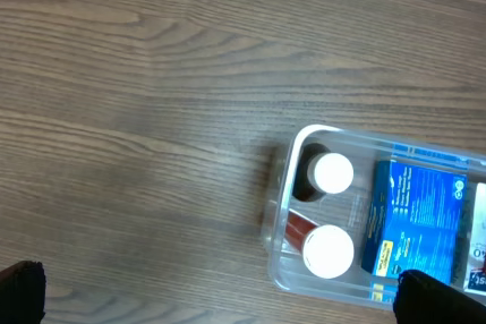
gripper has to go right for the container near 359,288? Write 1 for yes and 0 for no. 1
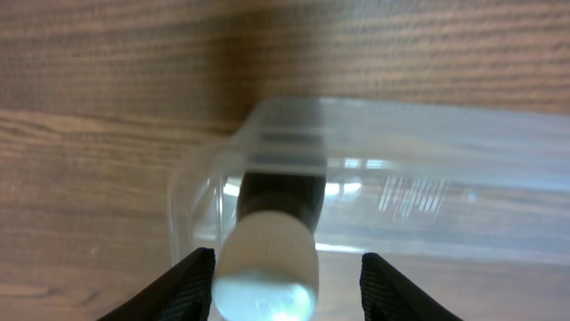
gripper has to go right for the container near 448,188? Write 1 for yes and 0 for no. 1
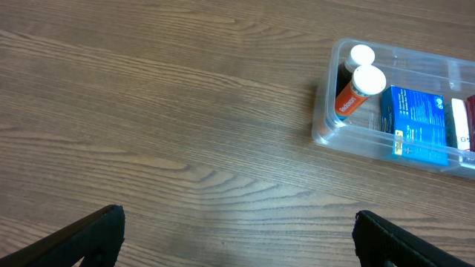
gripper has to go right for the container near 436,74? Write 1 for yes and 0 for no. 1
